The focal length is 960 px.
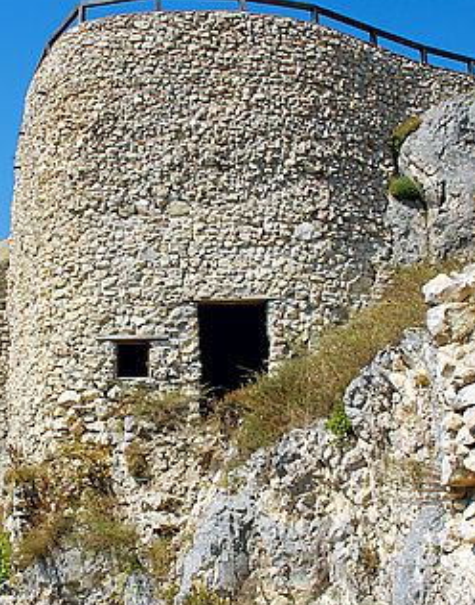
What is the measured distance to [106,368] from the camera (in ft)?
43.5

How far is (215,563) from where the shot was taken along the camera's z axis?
11.0 m

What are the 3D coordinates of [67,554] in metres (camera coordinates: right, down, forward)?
(-2.23, 3.32, 12.59)

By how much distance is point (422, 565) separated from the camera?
811 cm

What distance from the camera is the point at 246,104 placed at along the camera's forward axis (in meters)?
13.8

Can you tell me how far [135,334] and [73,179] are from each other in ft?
8.10

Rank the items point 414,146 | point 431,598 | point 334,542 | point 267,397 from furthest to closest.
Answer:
point 414,146
point 267,397
point 334,542
point 431,598

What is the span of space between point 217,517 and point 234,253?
3812mm

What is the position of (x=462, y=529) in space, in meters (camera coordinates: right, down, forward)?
(1.80, 1.82, 7.63)

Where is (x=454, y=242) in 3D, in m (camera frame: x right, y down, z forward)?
(3.16, -0.87, 14.01)

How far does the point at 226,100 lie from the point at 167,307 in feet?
10.1

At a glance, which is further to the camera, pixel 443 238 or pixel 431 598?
pixel 443 238

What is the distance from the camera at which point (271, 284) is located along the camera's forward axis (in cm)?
1336

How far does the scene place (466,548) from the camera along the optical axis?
7.50 meters

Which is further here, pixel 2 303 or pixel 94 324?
pixel 2 303

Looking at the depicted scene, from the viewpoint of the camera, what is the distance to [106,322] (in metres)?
13.3

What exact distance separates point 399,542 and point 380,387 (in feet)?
5.60

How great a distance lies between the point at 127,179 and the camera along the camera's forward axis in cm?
1360

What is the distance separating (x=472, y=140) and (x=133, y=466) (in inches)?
267

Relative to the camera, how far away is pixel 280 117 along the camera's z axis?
13.9 meters

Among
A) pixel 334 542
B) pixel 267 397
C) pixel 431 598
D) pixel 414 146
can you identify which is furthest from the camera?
pixel 414 146

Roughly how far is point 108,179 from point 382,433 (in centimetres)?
579

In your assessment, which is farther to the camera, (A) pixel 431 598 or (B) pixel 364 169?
(B) pixel 364 169
